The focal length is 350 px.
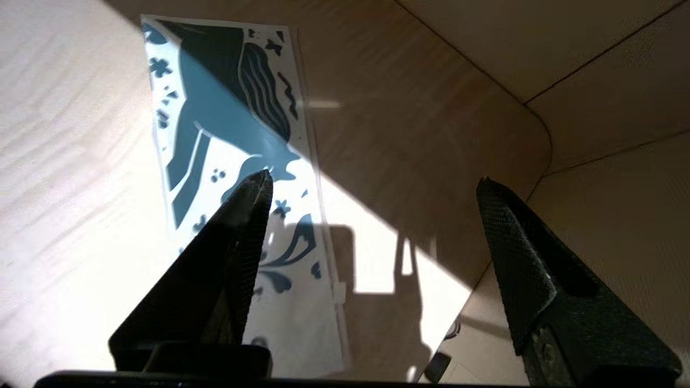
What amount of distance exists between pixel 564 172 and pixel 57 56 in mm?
348

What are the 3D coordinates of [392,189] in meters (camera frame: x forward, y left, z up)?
(0.245, -0.032, 0.002)

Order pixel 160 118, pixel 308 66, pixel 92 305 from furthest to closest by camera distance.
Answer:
pixel 308 66 > pixel 160 118 > pixel 92 305

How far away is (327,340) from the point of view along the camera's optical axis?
21.7 cm

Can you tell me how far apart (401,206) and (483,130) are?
9.2 centimetres

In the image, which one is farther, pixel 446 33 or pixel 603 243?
pixel 446 33

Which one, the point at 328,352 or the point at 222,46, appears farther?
the point at 222,46

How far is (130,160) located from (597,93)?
0.30 metres

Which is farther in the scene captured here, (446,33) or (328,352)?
(446,33)

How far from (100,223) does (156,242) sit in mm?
34

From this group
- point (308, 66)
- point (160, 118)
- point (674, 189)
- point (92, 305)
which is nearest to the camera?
point (674, 189)

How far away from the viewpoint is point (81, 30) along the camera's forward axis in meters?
0.23

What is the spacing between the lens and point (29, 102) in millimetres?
212

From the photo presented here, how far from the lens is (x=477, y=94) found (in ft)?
0.90

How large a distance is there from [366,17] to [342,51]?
37 mm

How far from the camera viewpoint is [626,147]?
20.3 cm

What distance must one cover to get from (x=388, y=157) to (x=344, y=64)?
77mm

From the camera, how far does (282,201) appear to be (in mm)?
229

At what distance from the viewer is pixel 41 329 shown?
0.627 feet

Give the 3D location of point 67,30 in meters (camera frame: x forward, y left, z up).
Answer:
(0.225, 0.182, 0.105)

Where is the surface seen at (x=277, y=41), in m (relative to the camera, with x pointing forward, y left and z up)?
(0.251, 0.050, 0.109)

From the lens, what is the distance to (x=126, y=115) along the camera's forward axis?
22.1 centimetres

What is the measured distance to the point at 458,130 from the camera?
26.4cm
